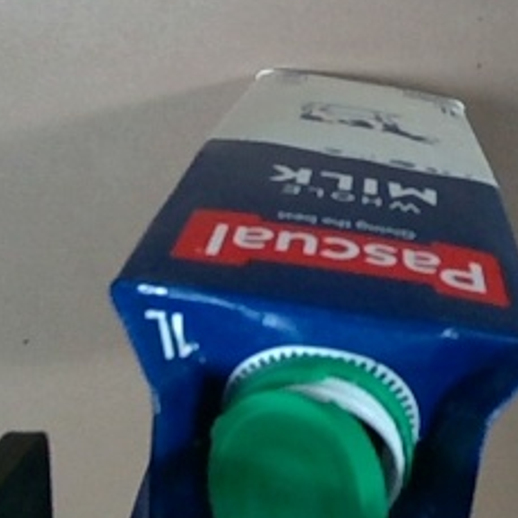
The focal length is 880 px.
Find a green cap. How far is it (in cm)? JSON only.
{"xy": [295, 467], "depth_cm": 11.8}
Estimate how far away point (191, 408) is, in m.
0.13
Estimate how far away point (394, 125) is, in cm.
25.0
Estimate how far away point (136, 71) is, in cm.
31.4
